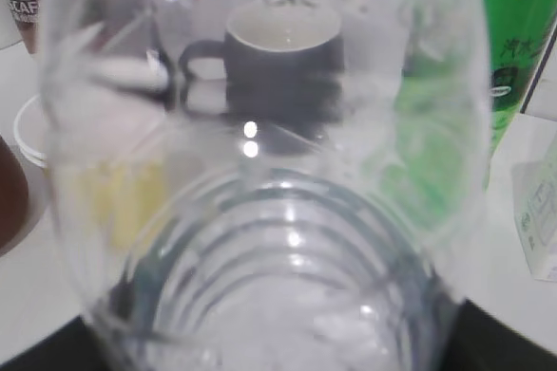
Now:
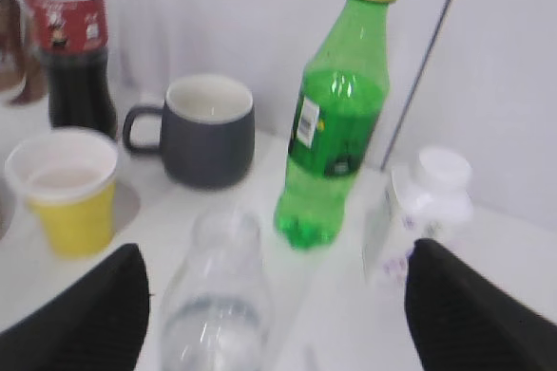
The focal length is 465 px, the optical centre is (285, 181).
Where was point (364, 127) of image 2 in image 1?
[545, 11]
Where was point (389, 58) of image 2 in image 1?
out of view
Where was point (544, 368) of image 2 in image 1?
on the gripper
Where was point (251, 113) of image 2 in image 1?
[338, 40]
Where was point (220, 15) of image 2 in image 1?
out of view
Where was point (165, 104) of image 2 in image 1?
[226, 35]
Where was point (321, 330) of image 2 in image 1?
hidden
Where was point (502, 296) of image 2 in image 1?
on the gripper
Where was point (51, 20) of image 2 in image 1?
out of view
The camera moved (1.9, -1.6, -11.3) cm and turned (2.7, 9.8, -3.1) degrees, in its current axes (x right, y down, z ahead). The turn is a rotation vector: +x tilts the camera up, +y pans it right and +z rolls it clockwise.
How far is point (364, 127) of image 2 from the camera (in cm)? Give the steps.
Match in image 1: (545, 11)
Lens distortion: small
Without the rotation = (545, 11) rotated by (-2.7, -9.8, 3.1) degrees = (453, 58)
Shift in x = 453 − 364 = 89 px
Pixels from centre = 453 − 285 = 168 px
Depth = (focal length × move right − pixels from centre × move ahead) / shift = (465 × 1.9 − 168 × (-11.3)) / 89 = (883.5 − (-1898.4)) / 89 = 2781.9 / 89 = 31.3 cm
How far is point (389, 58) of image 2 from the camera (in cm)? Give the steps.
Match in image 1: out of view, so can't triangulate
Estimated depth ≈ 44.7 cm
